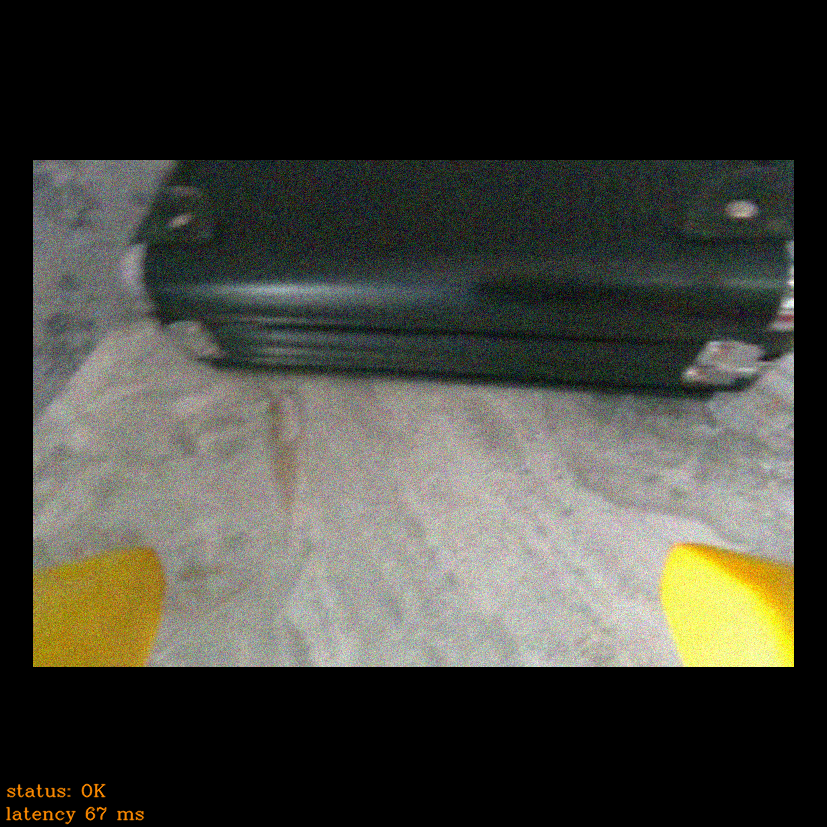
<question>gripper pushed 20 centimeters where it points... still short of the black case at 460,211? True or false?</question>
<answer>false</answer>
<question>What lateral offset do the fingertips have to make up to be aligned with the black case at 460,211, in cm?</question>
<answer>Something like 1.4 centimeters to the right.</answer>
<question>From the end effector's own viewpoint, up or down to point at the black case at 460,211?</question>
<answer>In the picture, up.</answer>
